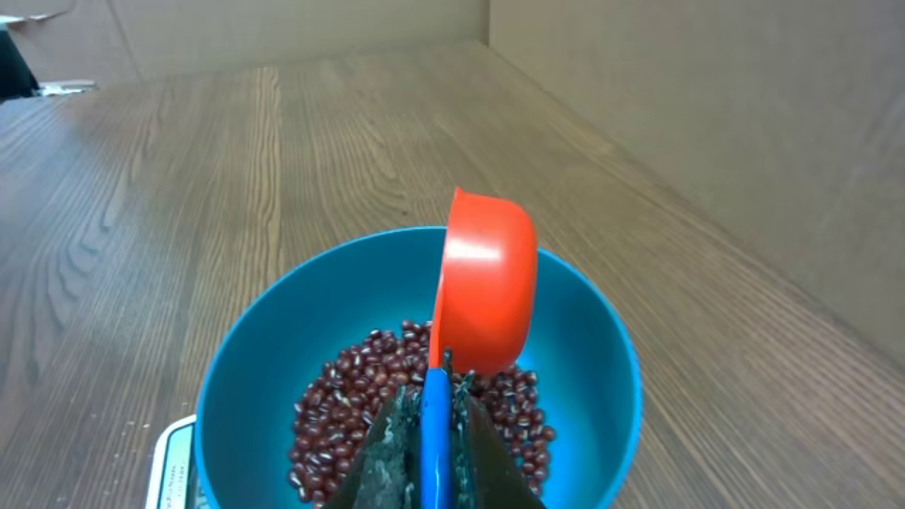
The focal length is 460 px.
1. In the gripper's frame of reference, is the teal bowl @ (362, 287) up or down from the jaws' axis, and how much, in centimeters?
5.0 cm down.
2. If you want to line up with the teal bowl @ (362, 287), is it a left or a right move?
Left.
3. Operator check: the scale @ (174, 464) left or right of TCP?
Left.
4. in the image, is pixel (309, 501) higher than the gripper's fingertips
No.
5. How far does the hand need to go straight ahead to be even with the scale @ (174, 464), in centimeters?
9.9 cm.
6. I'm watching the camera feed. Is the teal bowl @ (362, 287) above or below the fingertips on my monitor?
Above.
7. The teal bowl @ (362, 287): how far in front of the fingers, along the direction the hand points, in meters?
0.147 m.
